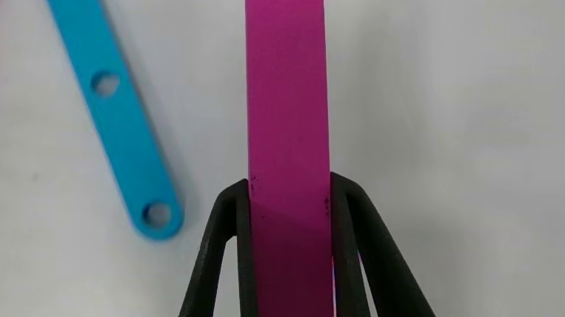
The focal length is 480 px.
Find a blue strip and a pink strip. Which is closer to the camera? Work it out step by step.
Blue strip: at (117, 110), depth: about 16.7 cm
Pink strip: at (288, 119), depth: about 12.6 cm
Compare the depths: 12.6 < 16.7
Closer to the camera: pink strip
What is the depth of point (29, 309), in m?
0.17
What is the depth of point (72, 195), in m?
0.17
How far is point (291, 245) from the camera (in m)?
0.12
